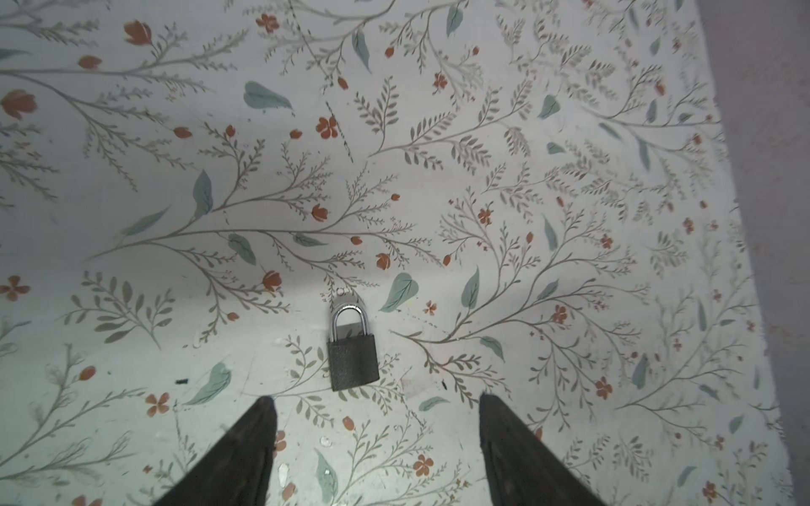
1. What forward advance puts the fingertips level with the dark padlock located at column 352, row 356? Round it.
Something like 8 centimetres.
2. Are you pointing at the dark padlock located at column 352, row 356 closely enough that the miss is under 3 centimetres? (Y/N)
N.
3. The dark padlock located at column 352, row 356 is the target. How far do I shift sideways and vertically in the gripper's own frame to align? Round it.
The gripper should go 2 centimetres to the left and 5 centimetres down.
